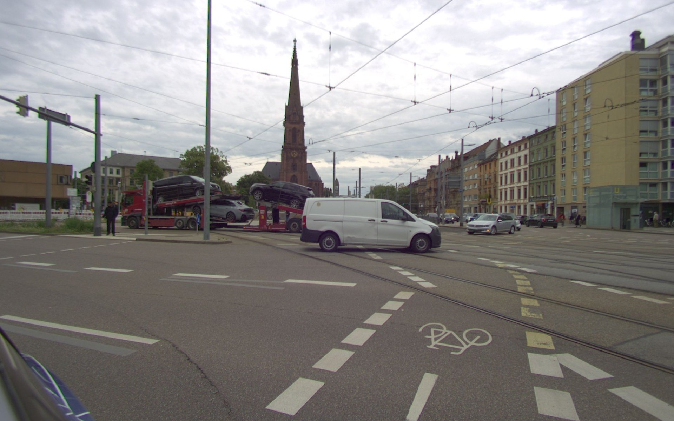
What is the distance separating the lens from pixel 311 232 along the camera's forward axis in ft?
40.0

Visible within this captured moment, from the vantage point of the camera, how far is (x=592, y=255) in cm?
1162

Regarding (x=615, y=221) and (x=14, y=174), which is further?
(x=14, y=174)

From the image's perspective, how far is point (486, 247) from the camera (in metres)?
14.5

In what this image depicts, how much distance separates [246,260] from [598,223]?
38.9 metres

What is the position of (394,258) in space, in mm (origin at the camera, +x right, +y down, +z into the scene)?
(1918, 1458, 10673)

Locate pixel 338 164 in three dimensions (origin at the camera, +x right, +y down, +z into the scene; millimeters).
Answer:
(676, -4498, 35796)

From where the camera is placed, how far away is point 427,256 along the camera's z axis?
10933 mm

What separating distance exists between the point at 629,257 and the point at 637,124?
48229mm

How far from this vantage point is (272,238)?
18512mm

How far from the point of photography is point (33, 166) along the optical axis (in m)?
48.0

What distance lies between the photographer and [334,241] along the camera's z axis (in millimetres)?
11965

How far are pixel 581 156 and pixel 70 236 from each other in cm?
6503

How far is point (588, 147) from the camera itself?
53426mm

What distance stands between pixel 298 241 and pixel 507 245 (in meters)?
9.56

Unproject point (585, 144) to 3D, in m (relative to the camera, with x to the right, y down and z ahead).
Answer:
(39.48, -9.92, 54.64)

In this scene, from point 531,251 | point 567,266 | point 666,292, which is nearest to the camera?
point 666,292

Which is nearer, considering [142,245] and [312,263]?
[312,263]

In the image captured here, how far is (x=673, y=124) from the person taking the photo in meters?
45.0

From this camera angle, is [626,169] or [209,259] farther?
[626,169]

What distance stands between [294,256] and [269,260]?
0.95 metres

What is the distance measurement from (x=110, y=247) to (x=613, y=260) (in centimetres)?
1768

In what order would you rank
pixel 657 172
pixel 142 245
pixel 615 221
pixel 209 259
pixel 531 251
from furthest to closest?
pixel 657 172
pixel 615 221
pixel 142 245
pixel 531 251
pixel 209 259
